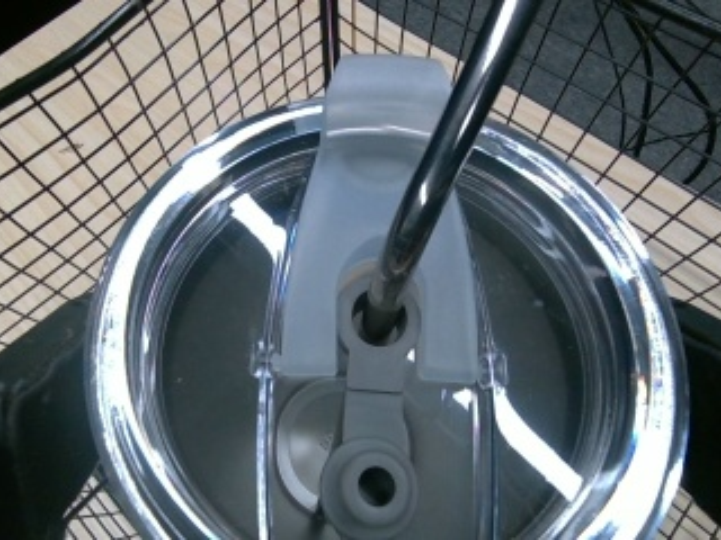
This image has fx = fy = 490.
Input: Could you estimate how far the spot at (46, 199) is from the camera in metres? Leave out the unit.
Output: 0.286
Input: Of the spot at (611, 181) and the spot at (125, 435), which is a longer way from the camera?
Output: spot at (611, 181)
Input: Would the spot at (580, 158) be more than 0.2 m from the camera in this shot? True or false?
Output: True
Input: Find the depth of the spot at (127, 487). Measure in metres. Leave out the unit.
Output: 0.062
